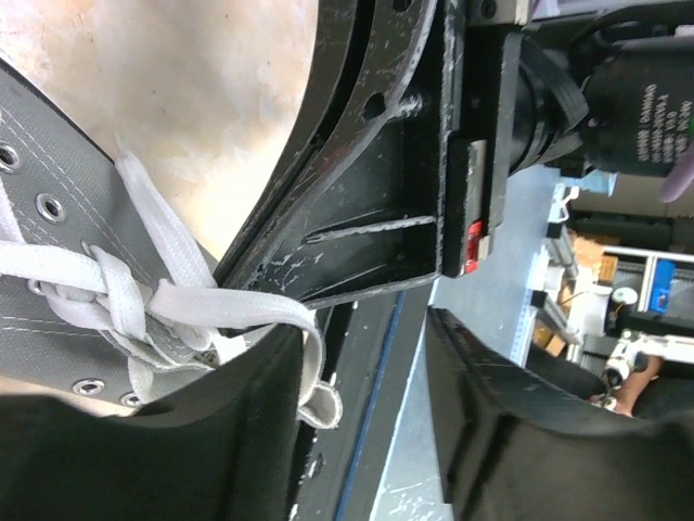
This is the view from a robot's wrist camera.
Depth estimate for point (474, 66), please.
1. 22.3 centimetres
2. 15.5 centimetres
2
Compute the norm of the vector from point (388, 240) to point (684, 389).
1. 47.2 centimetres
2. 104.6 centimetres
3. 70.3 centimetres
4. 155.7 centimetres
2
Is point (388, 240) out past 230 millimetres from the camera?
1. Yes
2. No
2
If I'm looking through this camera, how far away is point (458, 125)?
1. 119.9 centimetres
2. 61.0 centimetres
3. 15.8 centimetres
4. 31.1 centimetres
3
